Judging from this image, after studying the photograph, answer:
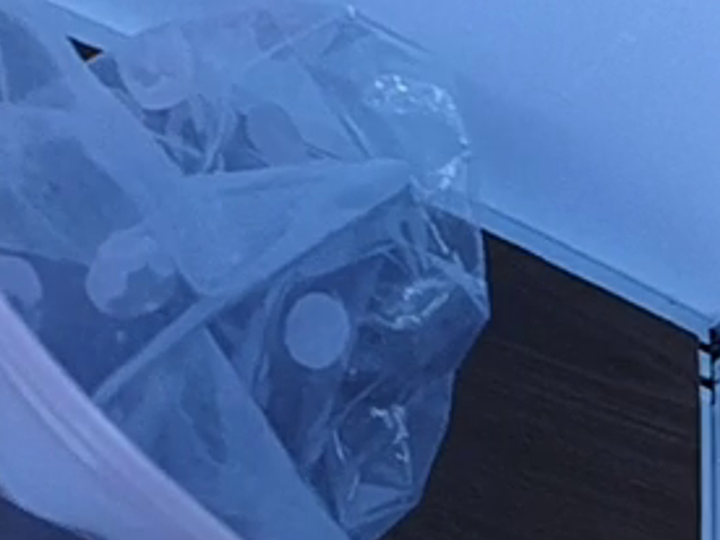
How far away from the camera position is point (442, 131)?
504 mm

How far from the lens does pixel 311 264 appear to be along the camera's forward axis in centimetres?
46.1

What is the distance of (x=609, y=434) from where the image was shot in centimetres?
47.0

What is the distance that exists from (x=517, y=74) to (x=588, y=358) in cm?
16.7

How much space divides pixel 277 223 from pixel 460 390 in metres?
0.13

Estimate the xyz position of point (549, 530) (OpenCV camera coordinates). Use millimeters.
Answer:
(92, 130, 420)

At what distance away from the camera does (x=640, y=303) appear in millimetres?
549

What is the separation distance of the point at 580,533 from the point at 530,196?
0.683 ft

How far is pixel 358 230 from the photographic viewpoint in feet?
1.59

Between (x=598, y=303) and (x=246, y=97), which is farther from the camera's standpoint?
(x=598, y=303)

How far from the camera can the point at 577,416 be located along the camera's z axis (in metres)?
0.47

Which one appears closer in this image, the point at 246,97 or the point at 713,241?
the point at 246,97

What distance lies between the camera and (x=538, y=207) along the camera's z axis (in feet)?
1.76

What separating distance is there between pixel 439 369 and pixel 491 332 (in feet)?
0.15

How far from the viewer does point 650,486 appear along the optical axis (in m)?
0.46

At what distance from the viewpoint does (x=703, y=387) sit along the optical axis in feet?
1.73

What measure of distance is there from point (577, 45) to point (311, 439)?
245 millimetres

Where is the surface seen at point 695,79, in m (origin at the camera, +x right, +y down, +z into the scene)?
(0.178, -0.105, 0.447)

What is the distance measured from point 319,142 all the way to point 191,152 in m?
0.07

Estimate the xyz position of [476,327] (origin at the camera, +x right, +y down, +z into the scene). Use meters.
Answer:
(0.062, 0.031, 0.472)
